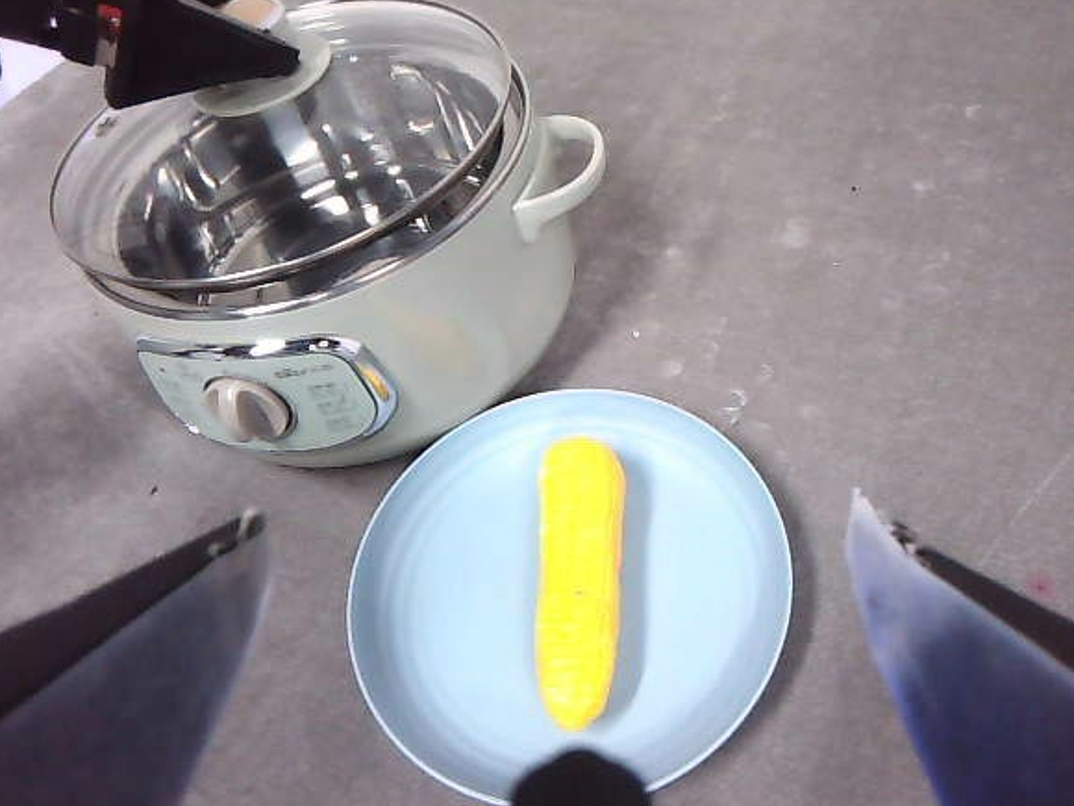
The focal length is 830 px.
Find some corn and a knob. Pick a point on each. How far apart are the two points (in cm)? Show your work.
Corn: pixel (582, 482), depth ~ 38.2 cm
Knob: pixel (245, 404), depth ~ 37.7 cm
Gap in the image plane ~ 15.6 cm
Depth gap = 38.2 - 37.7 = 0.5 cm
Straight-line distance = sqrt(gap in the image plane**2 + depth gap**2) = sqrt(15.6**2 + 0.5**2) = 15.6 cm
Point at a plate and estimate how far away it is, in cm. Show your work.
Location: (447, 562)
Edges: (349, 614), (790, 571)
Apparent size = sqrt((790 - 349)**2 + (614 - 571)**2) = 443 px
True size ~ 19.7 cm
Distance from the camera = focal length * true size / apparent size = 830 * 19.7 / 443 = 36.9 cm
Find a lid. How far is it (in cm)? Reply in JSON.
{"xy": [174, 195], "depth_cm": 47.2}
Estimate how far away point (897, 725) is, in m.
0.332
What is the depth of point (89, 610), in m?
0.094
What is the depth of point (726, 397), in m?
0.447
